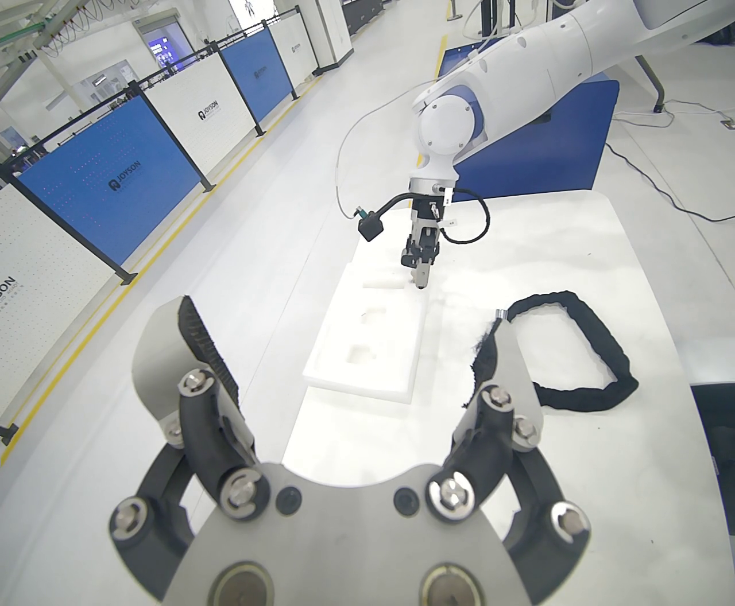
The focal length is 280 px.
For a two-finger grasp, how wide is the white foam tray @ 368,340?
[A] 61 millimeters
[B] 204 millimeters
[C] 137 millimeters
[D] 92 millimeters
B

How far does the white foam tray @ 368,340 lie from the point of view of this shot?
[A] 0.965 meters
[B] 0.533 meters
B

